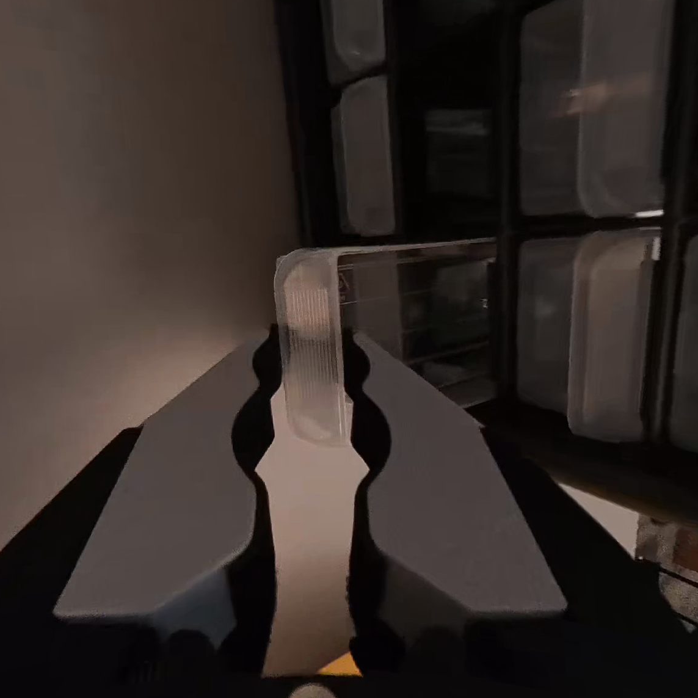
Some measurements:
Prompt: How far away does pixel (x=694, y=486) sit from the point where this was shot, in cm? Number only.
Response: 11.8

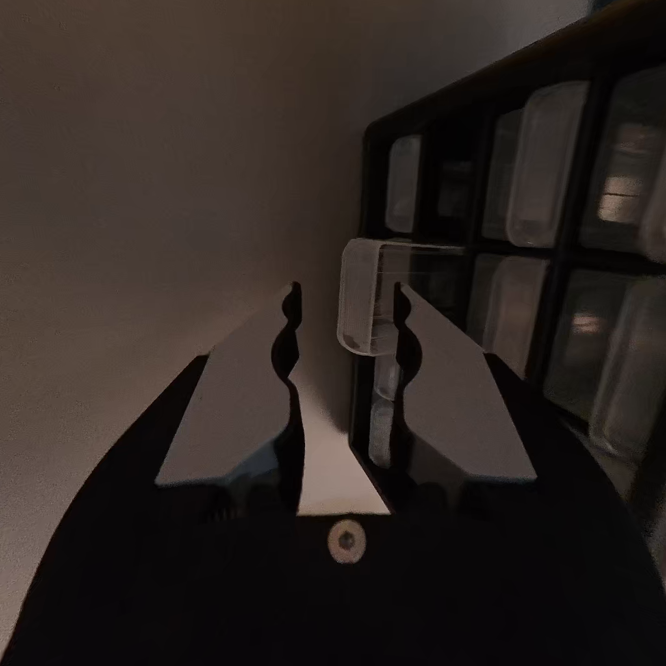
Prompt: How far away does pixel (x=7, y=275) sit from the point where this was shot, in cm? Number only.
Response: 18.7

